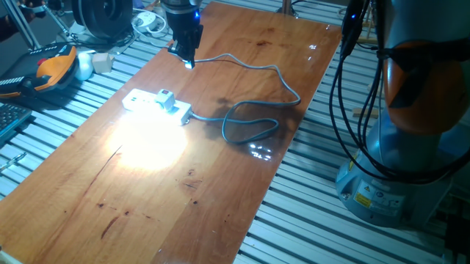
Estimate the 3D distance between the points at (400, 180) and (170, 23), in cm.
58.4
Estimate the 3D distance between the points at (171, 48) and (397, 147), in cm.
52.6
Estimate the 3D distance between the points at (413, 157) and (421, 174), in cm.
4.0
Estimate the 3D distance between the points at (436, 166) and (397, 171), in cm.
7.5
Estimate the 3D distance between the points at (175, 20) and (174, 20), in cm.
0.5
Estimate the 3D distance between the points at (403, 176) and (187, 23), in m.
0.547
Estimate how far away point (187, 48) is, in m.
0.807
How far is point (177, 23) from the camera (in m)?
0.742
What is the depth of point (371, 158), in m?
0.685
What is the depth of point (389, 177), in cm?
67.2
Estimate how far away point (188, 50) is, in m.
0.811
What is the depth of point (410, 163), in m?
0.648
